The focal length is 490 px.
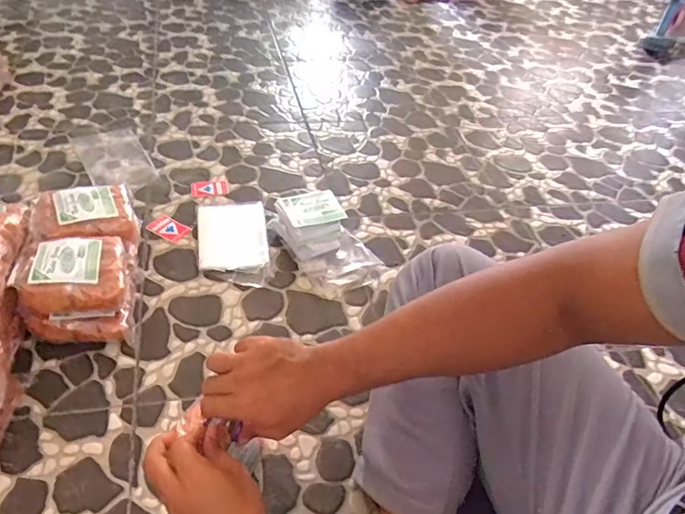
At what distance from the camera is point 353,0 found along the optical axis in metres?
2.10

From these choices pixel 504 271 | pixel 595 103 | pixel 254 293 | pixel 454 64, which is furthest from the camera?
pixel 454 64

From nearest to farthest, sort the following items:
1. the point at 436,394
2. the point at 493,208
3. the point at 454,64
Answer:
the point at 436,394, the point at 493,208, the point at 454,64

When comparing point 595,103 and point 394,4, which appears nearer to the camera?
point 595,103

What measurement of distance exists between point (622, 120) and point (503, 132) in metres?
0.38

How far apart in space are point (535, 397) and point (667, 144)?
117.1cm

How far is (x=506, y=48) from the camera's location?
6.165 feet

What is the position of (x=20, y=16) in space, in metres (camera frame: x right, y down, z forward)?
(-1.102, -0.820, 1.646)

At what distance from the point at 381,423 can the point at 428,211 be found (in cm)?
61.4

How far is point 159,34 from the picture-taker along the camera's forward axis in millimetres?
1670

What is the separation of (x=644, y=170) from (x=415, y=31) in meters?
1.00

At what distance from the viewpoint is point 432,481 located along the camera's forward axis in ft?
1.79

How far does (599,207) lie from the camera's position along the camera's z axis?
1.20m

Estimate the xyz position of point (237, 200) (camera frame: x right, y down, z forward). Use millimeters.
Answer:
(-232, -123, 1072)

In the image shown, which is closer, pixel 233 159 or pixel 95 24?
pixel 233 159

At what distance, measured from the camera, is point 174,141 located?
3.948ft

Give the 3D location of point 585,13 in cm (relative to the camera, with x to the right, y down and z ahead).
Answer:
(97.9, -98.2, 214.3)

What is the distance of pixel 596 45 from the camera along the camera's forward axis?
6.187ft

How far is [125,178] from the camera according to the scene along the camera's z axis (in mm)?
1071

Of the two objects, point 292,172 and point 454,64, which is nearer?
point 292,172

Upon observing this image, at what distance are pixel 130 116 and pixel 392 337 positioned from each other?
1.09 metres

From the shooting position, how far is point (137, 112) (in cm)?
128.2

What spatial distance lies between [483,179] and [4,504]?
3.709 feet
